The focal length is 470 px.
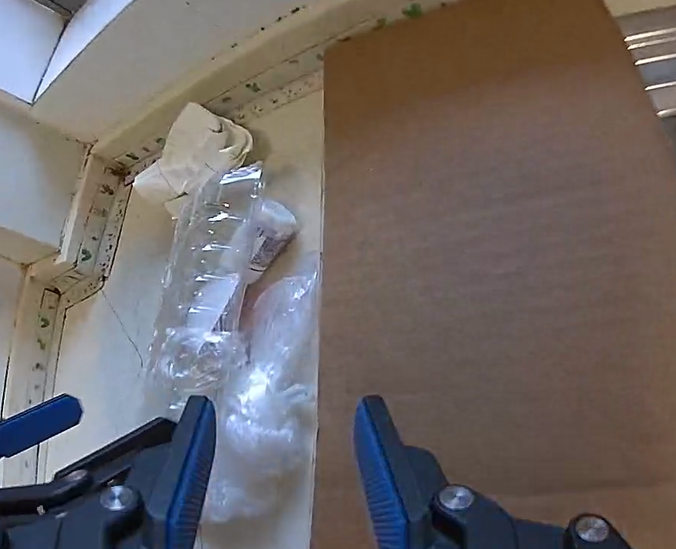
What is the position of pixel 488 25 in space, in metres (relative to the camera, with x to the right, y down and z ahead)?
(0.082, -0.129, 0.213)

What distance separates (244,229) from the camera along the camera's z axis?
0.710ft

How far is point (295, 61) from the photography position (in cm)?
28.2

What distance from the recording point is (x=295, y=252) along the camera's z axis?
9.78 inches

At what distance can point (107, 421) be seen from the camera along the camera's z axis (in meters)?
0.308

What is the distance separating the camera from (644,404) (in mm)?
133

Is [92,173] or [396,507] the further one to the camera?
[92,173]

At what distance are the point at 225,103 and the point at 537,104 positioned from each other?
0.218 meters

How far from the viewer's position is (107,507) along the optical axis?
2.70 inches

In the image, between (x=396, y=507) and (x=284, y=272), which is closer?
(x=396, y=507)

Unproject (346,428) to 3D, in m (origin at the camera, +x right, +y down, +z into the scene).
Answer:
(0.004, 0.065, 0.193)

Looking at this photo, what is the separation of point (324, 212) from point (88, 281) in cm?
25.5

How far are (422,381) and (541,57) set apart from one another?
15.8 centimetres

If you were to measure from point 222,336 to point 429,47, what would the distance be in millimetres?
183

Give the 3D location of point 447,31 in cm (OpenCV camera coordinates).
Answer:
(6.2, -13.0, 22.6)

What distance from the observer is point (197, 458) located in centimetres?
9.2

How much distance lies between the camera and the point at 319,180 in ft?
0.842

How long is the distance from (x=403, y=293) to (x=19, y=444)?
0.201m

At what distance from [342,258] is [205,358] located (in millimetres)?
78

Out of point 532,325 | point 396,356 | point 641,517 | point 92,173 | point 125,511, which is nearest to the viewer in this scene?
point 125,511

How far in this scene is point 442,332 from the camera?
184mm

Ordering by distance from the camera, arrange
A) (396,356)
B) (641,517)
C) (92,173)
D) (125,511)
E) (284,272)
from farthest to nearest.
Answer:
(92,173)
(284,272)
(396,356)
(641,517)
(125,511)

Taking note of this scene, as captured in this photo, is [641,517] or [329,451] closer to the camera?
[641,517]
